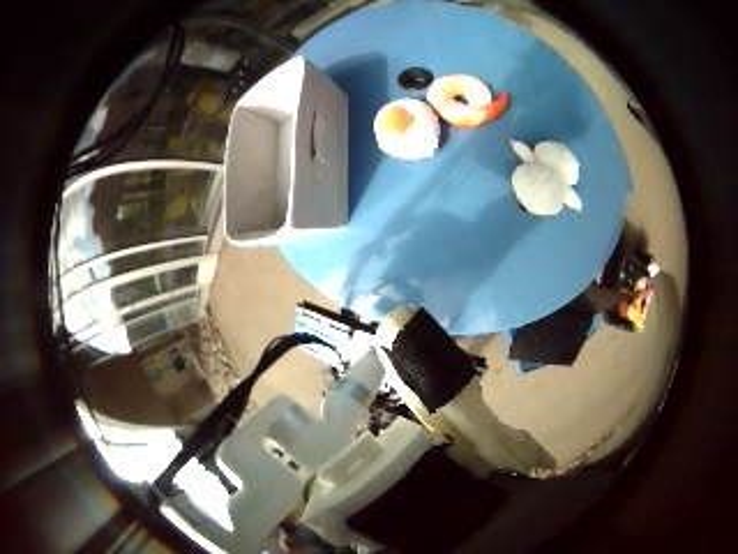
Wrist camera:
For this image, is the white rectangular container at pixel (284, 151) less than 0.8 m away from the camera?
yes
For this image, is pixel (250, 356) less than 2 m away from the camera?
no
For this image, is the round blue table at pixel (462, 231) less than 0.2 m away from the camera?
no
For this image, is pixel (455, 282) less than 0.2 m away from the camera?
no
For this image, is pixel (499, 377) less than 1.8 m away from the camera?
yes
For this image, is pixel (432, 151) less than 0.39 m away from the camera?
yes
